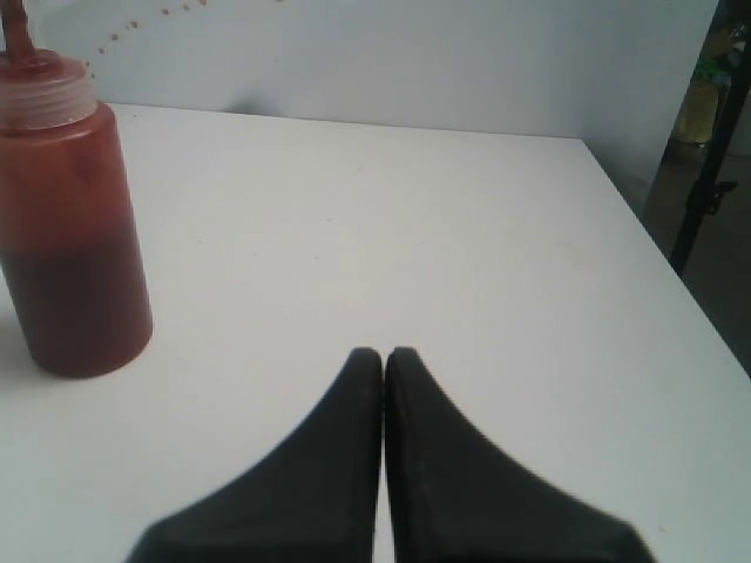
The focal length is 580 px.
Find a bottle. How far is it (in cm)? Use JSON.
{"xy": [68, 241], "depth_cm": 30.2}
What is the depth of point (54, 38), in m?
0.693
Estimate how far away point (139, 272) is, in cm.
35.6
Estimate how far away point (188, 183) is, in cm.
56.6
